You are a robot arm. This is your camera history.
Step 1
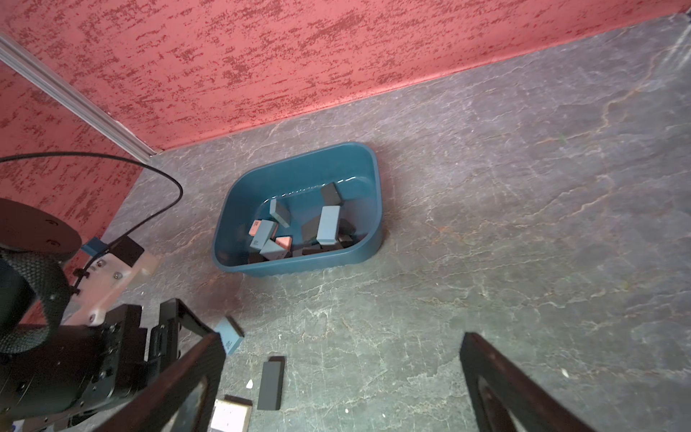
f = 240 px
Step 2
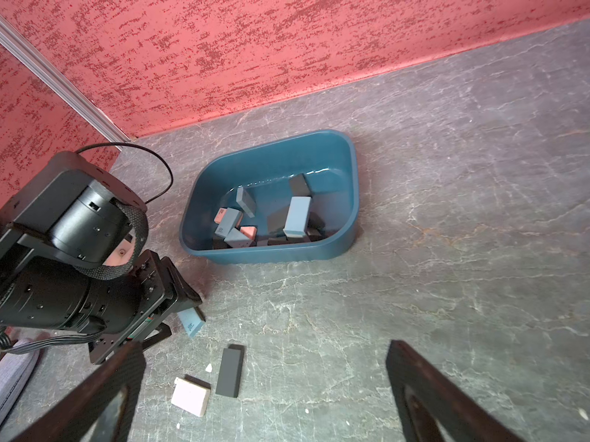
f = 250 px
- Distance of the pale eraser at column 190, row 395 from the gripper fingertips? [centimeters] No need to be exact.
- The distance separating the pale eraser at column 190, row 395 from the fingertips is 26 cm.
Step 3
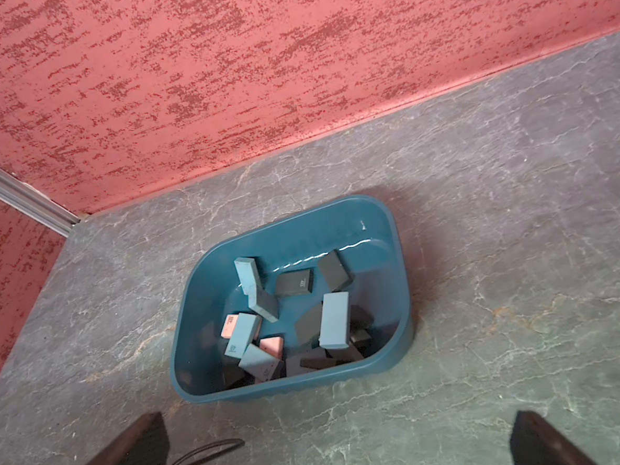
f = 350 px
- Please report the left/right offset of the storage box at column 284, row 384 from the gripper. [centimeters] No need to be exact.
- The arm's lateral step to align the jaws with the storage box at column 284, row 384 is 4 cm to the left.
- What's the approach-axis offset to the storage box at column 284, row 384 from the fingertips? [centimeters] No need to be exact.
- The axial distance from the jaws to the storage box at column 284, row 384 is 14 cm.
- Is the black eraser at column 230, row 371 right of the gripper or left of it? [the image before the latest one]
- For alignment with the black eraser at column 230, row 371, the direction of travel is left.
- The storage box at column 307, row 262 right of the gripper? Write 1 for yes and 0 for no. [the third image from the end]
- 0
